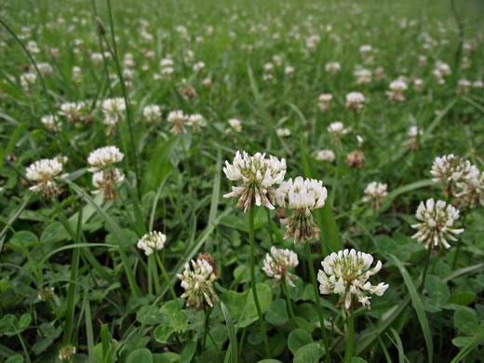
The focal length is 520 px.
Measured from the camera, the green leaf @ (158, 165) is 29.0 cm away.
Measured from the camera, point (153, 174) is 29.1 cm away.
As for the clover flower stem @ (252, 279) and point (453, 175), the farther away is point (453, 175).
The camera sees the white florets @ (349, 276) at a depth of 15.9 cm.
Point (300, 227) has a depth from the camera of 16.2 cm.
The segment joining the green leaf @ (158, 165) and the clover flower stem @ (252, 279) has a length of 13.6 cm.
